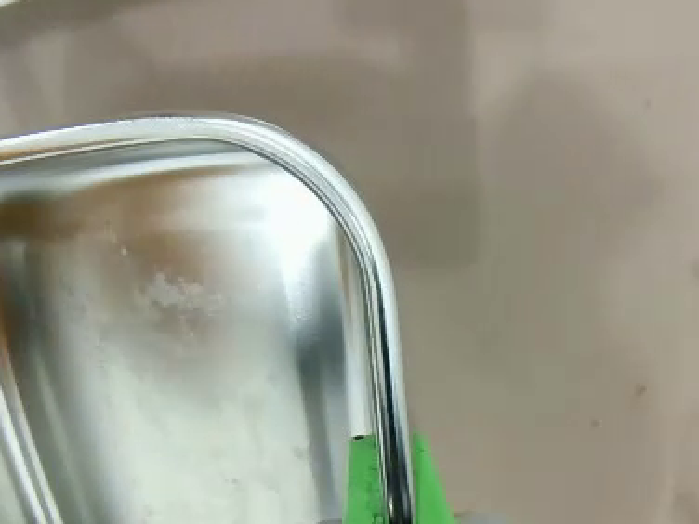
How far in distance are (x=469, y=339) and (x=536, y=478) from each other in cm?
7.3

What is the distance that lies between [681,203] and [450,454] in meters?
0.149

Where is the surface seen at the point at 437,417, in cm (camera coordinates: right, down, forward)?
(3.8, 6.7, 28.7)

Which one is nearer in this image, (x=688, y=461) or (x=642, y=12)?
(x=642, y=12)

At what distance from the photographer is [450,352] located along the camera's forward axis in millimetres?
281

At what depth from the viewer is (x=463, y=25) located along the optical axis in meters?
0.258

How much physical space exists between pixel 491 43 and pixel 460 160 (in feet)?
0.162

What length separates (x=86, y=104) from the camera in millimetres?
288

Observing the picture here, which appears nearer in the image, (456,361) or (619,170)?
(619,170)

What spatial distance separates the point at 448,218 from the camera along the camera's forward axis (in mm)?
272

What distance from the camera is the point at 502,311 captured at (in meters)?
0.275

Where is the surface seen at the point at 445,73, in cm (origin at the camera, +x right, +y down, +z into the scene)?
(3.7, -7.6, 26.2)

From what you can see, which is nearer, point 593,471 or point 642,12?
point 642,12

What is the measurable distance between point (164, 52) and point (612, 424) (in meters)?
0.255

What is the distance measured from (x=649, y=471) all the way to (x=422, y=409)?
10.9 cm

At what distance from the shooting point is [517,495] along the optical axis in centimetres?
28.8

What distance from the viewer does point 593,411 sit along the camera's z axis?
0.276 m

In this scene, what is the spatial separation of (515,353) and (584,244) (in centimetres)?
5.5

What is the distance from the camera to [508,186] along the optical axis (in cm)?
26.6

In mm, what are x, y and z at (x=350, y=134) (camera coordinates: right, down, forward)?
(0, -52, 272)

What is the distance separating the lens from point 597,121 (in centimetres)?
25.6
